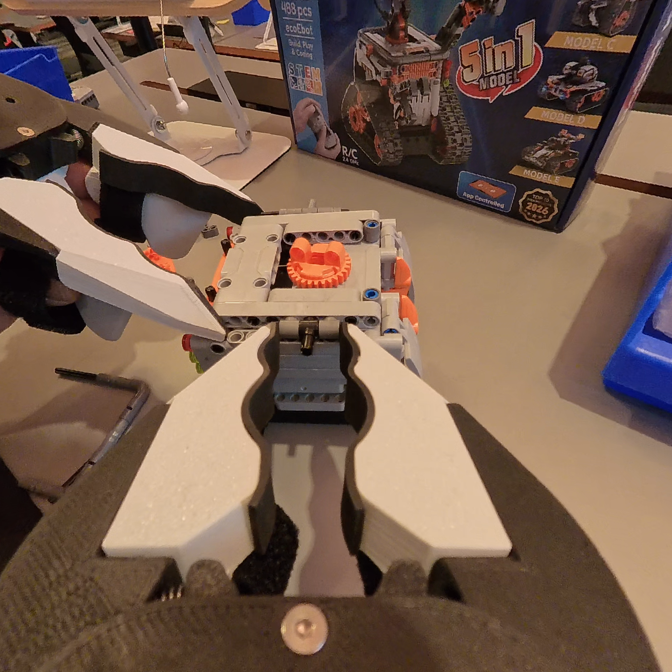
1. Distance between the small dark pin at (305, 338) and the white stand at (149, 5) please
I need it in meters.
0.362
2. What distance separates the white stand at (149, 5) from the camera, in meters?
0.333
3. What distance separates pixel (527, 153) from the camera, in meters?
0.326
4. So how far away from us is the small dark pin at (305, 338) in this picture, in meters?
0.150
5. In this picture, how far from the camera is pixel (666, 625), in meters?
0.165
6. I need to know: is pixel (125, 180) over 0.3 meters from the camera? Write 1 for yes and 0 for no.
0
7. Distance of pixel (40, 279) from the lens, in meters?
0.149
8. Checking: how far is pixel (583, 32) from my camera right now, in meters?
0.263
